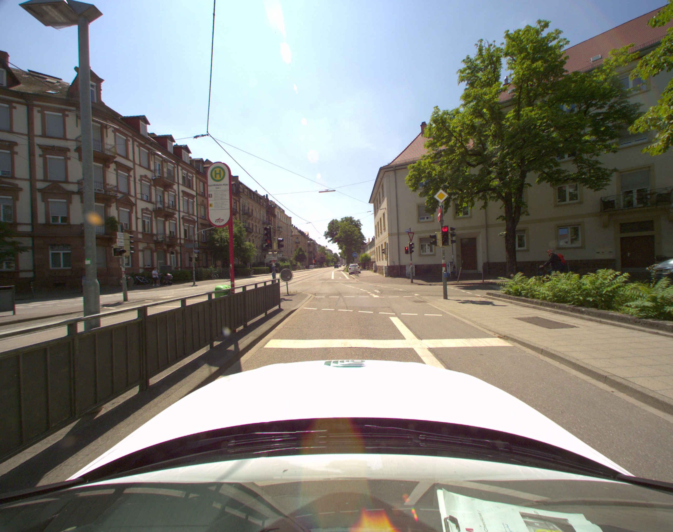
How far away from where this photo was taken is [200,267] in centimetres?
3760

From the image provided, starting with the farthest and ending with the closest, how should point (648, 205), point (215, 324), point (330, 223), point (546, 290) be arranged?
point (330, 223) > point (648, 205) > point (546, 290) > point (215, 324)

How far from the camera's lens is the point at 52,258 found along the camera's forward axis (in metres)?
21.2

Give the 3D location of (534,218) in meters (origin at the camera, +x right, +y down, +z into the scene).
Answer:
(14.37, -3.40, 18.75)

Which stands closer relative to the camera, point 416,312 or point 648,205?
point 416,312

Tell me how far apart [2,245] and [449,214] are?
108ft

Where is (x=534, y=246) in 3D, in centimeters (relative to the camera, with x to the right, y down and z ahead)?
(1444, -133, 1878)

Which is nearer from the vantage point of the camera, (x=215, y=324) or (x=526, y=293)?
(x=215, y=324)

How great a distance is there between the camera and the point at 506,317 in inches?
265

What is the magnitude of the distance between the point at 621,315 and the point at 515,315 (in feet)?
6.54

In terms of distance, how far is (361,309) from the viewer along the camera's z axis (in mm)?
8676

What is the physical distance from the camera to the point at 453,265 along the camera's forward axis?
64.1ft

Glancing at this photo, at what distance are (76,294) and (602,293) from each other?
96.0 ft

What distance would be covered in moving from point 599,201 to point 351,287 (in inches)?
680

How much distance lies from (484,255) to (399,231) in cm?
733

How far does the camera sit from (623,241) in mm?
16081

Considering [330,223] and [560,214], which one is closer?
[560,214]

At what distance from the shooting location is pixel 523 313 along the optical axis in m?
7.00

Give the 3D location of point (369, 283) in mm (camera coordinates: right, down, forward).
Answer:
(2234, 1501, 20265)

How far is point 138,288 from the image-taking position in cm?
2171

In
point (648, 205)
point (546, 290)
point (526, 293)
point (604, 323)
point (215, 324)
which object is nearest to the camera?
point (215, 324)

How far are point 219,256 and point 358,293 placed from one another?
97.2ft

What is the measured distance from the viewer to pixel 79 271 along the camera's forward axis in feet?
70.8
